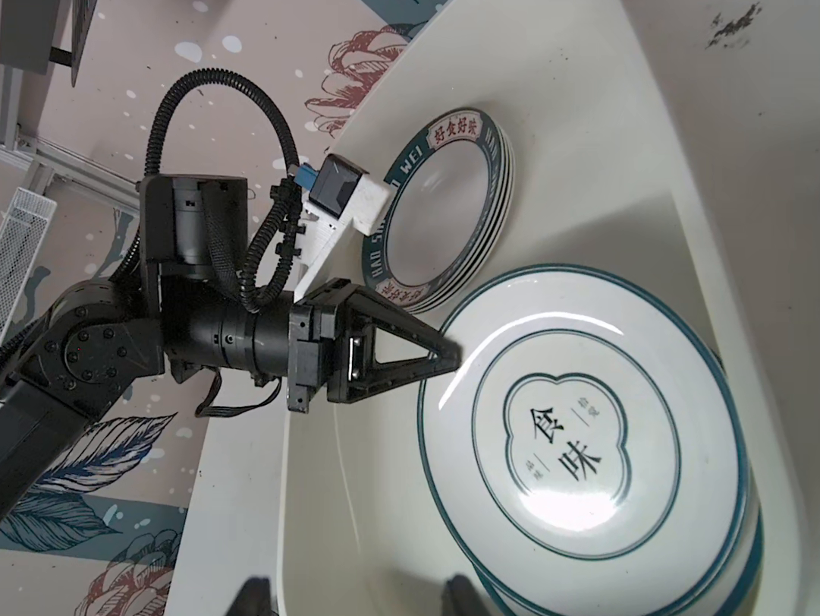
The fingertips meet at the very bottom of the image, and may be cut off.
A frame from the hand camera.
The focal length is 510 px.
To center on the thin-rimmed plate at pixel (582, 453), the arm must translate right.
In the pointing direction, the distance still to close between the jaws and the thin-rimmed plate at pixel (582, 453) is 15.6 cm.
